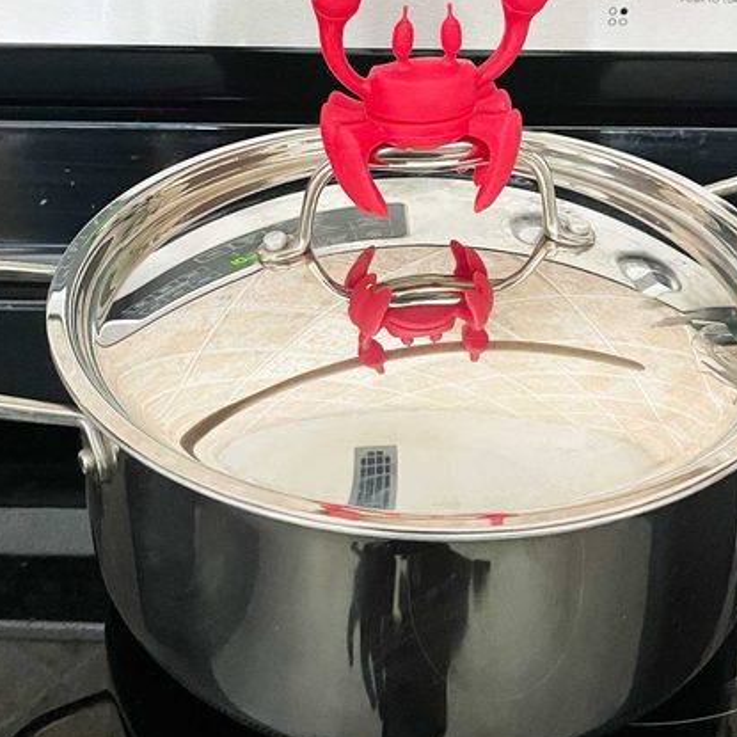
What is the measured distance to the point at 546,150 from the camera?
0.55 m

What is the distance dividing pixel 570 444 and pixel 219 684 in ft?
0.45

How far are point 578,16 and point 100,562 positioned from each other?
0.33 metres

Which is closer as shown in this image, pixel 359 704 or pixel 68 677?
pixel 359 704

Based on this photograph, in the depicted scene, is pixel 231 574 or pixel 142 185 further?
pixel 142 185

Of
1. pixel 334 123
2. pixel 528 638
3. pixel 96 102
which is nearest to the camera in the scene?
pixel 528 638

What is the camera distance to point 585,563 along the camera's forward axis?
39cm

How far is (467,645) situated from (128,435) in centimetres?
12

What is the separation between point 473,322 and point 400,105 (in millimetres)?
84

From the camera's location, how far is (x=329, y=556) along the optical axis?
384 millimetres

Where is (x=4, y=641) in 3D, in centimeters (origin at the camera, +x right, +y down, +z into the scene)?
(-13, 10, 50)

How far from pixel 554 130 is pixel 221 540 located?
34 centimetres

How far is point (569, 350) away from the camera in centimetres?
48

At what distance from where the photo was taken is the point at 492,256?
0.53 meters

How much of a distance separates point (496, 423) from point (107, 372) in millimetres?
135

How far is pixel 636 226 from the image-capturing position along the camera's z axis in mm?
539

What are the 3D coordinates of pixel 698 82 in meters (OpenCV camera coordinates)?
(0.16, -0.14, 0.64)

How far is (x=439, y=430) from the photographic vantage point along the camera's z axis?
0.44 meters

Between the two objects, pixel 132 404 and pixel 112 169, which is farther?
pixel 112 169

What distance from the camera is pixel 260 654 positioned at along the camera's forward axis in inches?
16.3

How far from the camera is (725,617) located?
1.46ft

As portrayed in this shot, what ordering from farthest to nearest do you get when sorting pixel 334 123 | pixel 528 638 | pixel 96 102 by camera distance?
pixel 96 102
pixel 334 123
pixel 528 638

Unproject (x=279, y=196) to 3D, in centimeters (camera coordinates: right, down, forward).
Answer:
(-4, -7, 56)
